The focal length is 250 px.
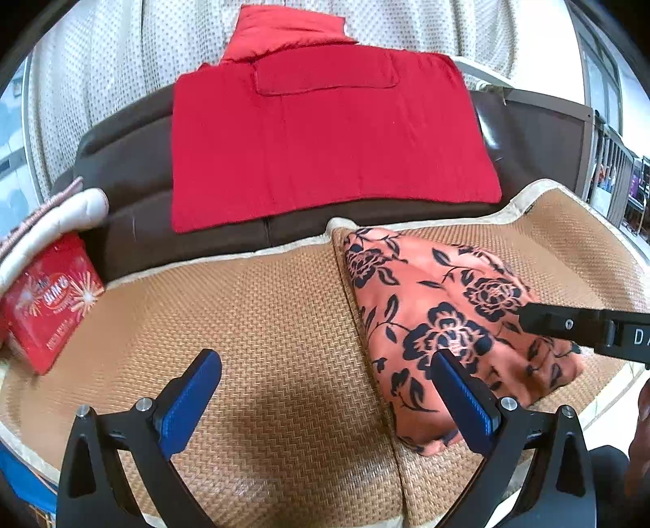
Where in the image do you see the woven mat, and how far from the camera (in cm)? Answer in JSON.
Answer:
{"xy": [263, 325], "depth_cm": 33.4}

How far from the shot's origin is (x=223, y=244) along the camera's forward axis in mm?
538

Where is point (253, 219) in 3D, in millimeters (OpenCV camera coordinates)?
(-161, -134, 543)

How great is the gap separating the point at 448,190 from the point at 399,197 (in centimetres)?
14.6

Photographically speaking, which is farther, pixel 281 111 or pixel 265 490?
pixel 281 111

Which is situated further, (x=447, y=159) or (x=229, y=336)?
(x=447, y=159)

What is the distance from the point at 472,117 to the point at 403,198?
418 millimetres

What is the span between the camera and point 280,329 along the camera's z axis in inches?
12.75

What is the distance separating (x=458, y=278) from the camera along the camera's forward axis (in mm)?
271

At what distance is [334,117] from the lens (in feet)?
1.709

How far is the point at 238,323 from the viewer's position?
339 mm

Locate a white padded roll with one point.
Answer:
(53, 227)

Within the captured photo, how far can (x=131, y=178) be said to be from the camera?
1.654 ft

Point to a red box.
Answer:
[48, 300]

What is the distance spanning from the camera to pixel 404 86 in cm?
52.3

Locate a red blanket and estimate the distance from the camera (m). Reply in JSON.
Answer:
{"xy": [325, 134], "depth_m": 0.524}

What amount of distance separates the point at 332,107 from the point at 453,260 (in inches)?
19.07

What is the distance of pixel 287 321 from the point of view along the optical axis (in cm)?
33.3

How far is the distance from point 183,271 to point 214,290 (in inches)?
4.87

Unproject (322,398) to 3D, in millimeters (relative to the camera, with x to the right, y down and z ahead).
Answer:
(-1, 123, 237)

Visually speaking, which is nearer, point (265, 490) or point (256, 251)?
point (265, 490)
